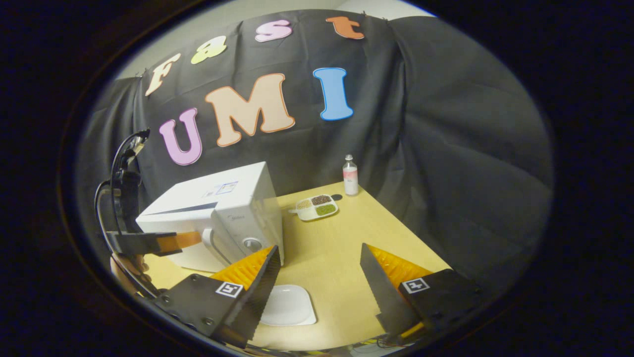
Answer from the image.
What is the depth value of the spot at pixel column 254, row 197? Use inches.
approximately 12.0 inches
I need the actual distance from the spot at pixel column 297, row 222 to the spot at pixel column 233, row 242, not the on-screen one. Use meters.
approximately 0.297 meters
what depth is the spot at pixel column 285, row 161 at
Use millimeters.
approximately 716 millimeters
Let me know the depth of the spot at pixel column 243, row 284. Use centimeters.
approximately 7.3 centimeters
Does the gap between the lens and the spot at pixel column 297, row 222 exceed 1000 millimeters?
no
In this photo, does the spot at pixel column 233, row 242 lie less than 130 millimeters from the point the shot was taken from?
no
